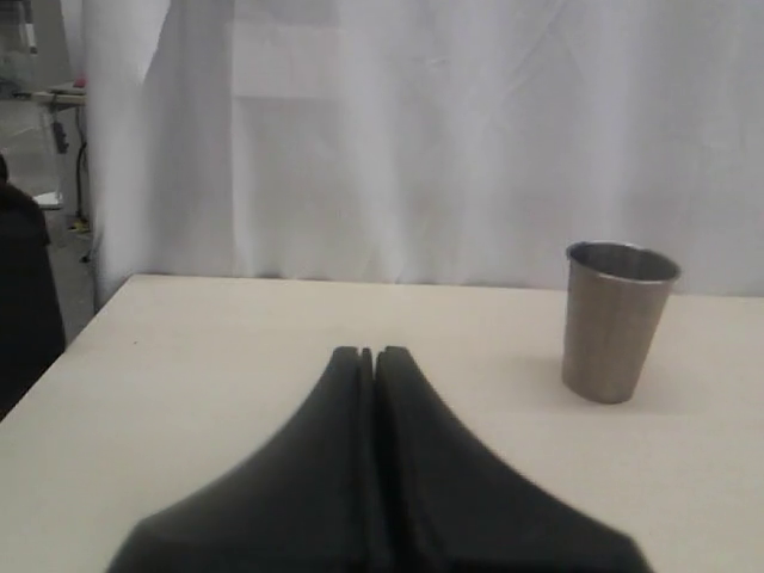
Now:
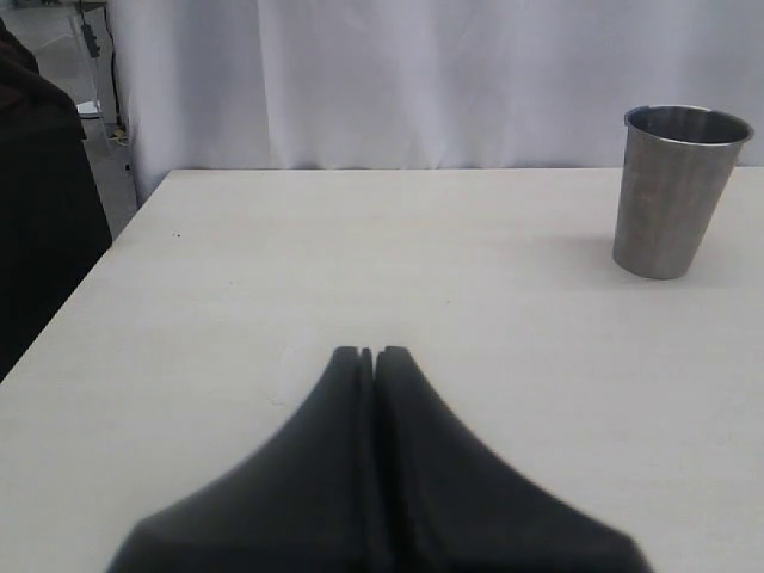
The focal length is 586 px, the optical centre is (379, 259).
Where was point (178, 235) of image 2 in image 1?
[134, 342]
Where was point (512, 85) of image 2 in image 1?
[467, 211]
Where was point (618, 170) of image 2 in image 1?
[564, 295]
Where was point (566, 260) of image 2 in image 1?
[517, 381]
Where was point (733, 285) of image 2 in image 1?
[673, 413]
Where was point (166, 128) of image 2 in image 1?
[133, 233]
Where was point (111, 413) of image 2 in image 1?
[45, 536]
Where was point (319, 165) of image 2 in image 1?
[282, 274]
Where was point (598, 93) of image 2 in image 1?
[546, 222]
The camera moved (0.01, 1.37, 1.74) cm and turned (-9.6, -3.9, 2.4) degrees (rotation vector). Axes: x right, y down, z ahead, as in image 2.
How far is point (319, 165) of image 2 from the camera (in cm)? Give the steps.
In image 1: (282, 274)
Lens distortion: small
Corrected for the turn = (282, 274) rotated by (9.6, 3.9, -2.4) degrees = (321, 179)
Parallax in y = 179 - 165 = 14 px
Pixels from centre = 179 - 259 = -80 px
Depth = (focal length · move down - pixels from centre · move ahead) / parallax = (586 · 1.37 - (-80) · 1.74) / 14 = (802.82 - (-139.2)) / 14 = 942.02 / 14 = 67.3 cm
